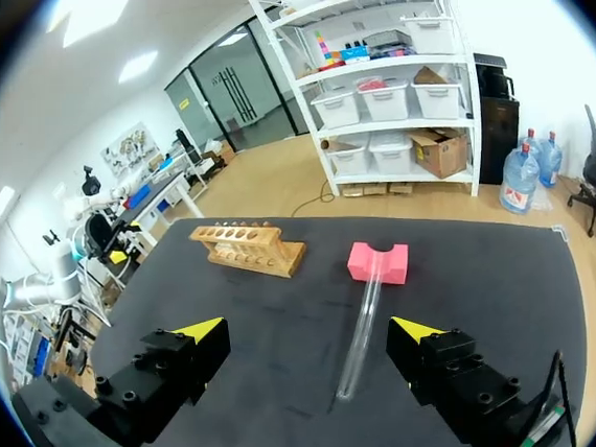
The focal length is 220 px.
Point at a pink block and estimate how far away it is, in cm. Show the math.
Position in the image: (395, 260)
Opposite edges: (348, 262), (407, 265)
Span in the image = sqrt((407 - 348)**2 + (265 - 262)**2) = 59 px
Physical span ~ 8.1 cm
Depth = focal length * physical span / span in the image = 220 * 8.1 / 59 = 30.2 cm
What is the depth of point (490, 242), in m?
0.28
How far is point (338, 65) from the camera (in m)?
1.06
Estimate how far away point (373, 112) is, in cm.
117.6
